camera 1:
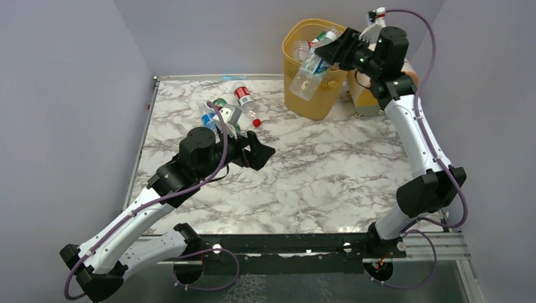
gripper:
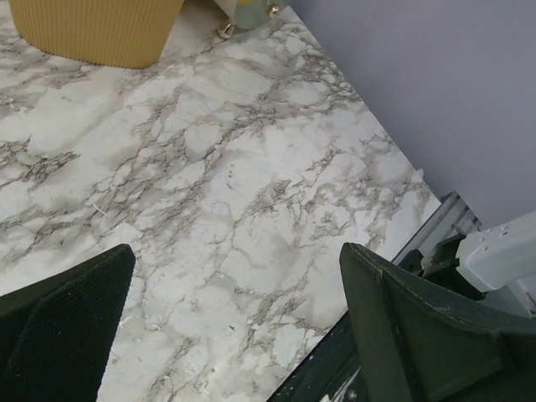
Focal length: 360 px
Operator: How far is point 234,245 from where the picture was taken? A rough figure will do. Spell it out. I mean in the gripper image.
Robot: forty-nine centimetres
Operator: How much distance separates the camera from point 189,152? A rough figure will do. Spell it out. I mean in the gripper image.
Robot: fifty-two centimetres
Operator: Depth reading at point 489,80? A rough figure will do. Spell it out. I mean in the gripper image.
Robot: sixty-four centimetres
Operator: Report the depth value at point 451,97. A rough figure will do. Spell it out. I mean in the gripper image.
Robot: sixty-nine centimetres
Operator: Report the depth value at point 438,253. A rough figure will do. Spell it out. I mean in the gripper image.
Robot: fifty-two centimetres
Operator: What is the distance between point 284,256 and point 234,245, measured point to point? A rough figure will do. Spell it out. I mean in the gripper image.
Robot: eight centimetres
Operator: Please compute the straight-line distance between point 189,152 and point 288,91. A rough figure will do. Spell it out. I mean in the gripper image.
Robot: twenty-five centimetres
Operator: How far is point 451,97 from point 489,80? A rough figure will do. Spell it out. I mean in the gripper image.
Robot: seven centimetres
